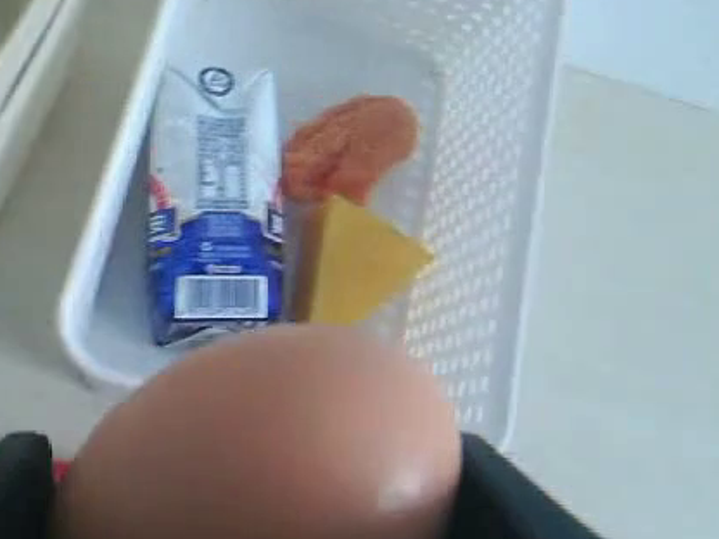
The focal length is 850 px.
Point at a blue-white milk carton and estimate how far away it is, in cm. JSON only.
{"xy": [215, 208], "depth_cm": 30.9}
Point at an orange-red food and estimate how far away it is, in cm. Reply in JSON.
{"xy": [348, 144], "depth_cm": 35.6}
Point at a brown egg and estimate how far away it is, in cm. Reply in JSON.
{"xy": [256, 508], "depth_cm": 9.1}
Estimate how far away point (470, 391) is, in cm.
29.1
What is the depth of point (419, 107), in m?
0.40
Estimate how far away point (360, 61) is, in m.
0.40
